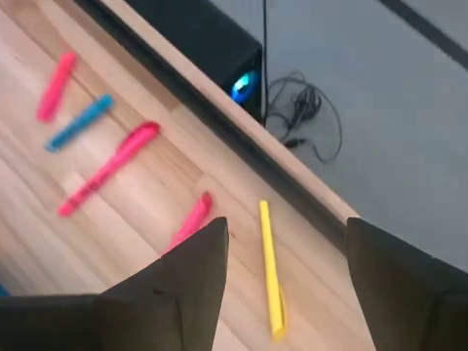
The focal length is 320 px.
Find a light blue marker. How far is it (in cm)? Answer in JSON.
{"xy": [98, 107], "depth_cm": 34.3}
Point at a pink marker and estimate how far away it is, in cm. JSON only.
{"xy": [53, 94], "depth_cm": 34.8}
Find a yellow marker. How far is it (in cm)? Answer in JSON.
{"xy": [274, 291], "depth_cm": 30.7}
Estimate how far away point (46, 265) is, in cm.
31.9
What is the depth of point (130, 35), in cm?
35.5
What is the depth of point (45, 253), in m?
0.321
